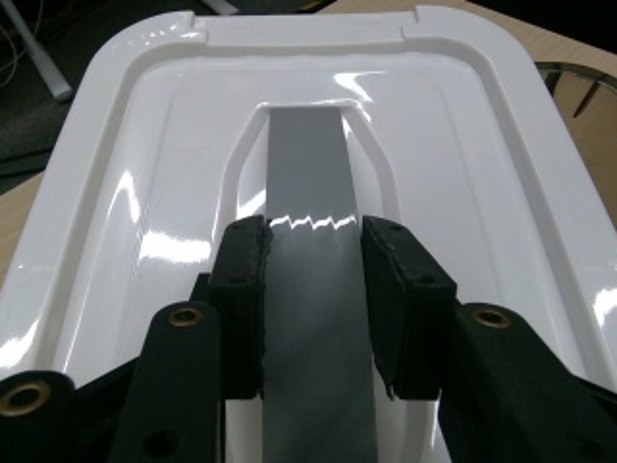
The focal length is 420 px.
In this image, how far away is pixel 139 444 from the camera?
0.156ft

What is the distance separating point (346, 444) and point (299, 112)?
0.365ft

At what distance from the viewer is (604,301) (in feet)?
0.380

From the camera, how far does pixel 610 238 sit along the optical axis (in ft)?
0.438

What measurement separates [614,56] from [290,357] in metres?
0.528

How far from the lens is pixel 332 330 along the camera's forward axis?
9.7 cm

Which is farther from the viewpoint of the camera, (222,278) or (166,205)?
(166,205)

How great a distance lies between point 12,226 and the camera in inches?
14.26

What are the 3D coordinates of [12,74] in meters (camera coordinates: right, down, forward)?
(-1.173, -0.624, 1.565)

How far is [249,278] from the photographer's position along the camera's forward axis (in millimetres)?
80

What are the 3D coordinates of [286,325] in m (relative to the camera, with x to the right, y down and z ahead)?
(-0.005, 0.022, 0.097)

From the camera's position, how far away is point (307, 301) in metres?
0.102

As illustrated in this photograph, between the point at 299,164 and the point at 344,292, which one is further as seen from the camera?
the point at 299,164

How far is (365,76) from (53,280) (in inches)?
5.66

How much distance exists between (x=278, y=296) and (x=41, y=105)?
5.746 ft

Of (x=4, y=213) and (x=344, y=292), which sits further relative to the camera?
(x=4, y=213)

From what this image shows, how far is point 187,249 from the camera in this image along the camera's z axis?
0.497 ft

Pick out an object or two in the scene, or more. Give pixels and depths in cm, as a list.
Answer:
- grey handle strip (311,240): 11.6 cm
